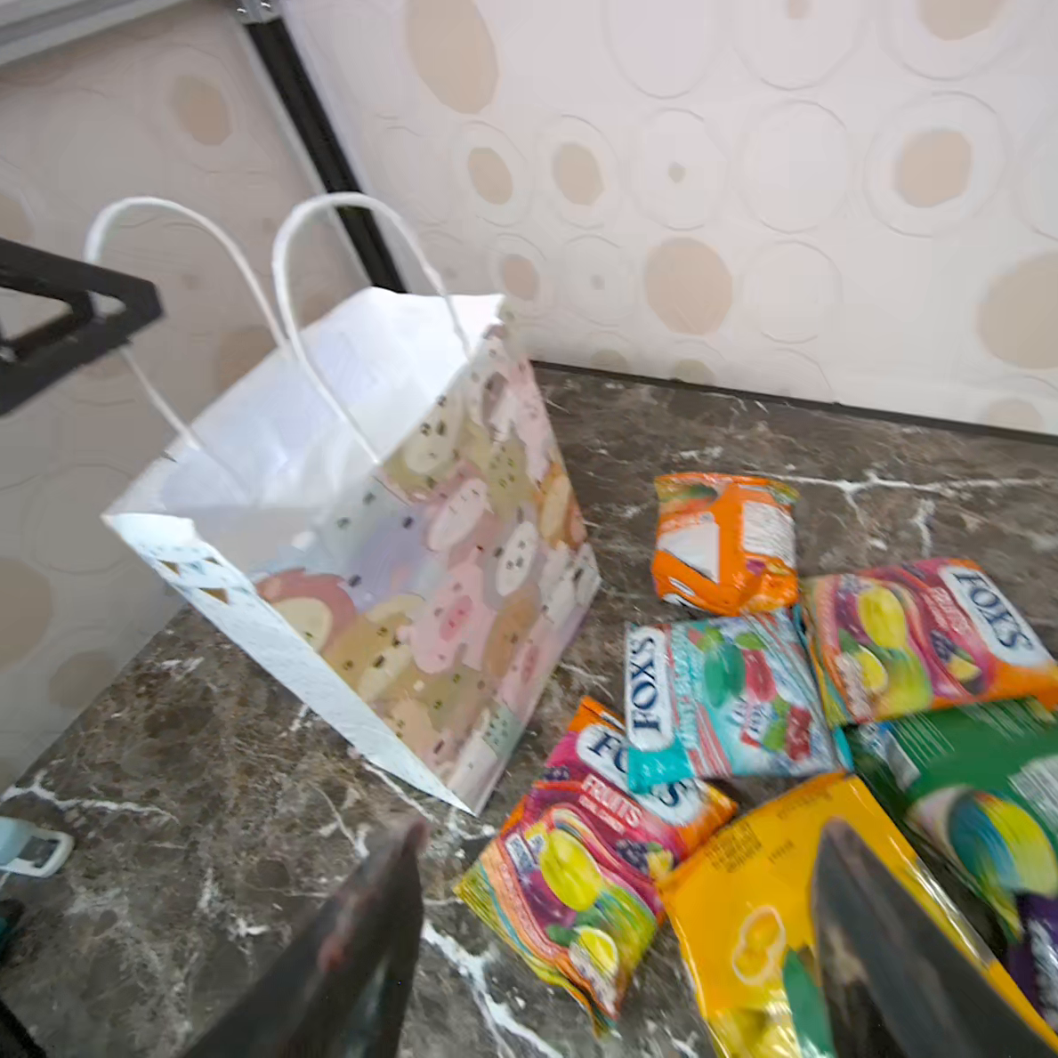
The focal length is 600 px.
Between the orange packet located at column 728, row 529 and the big yellow packet located at column 734, row 892, the one that comes first in depth is the big yellow packet.
From the image, the width of the orange packet located at column 728, row 529 is estimated at 5 inches.
